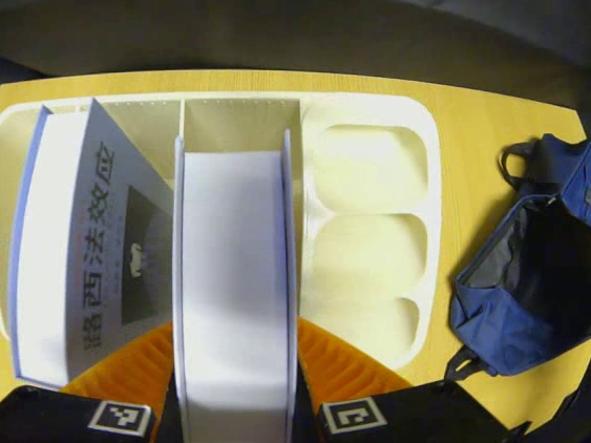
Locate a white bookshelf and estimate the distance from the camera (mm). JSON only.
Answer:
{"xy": [368, 216], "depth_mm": 224}

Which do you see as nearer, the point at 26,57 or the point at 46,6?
the point at 46,6

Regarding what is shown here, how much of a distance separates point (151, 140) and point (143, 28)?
7.26 inches

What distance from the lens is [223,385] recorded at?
0.096 meters

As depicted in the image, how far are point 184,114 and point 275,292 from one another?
181 millimetres

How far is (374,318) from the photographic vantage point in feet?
0.745

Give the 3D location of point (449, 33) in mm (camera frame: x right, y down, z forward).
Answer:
(205, -250, 320)

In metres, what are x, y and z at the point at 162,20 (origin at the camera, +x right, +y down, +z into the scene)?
(-0.142, -0.253, 0.286)

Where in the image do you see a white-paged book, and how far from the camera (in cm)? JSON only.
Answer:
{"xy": [234, 300], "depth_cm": 10.4}

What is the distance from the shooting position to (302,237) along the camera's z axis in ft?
0.708

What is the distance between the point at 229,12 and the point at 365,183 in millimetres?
258

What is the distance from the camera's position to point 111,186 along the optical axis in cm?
16.7

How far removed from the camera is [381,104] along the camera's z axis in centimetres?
21.4

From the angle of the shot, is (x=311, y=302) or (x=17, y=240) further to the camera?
(x=311, y=302)

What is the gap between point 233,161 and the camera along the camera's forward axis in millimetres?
115

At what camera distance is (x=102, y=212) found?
6.05 inches

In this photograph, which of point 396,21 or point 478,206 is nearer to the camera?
point 396,21

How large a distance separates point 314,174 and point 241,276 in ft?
0.416

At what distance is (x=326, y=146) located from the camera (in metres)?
0.221
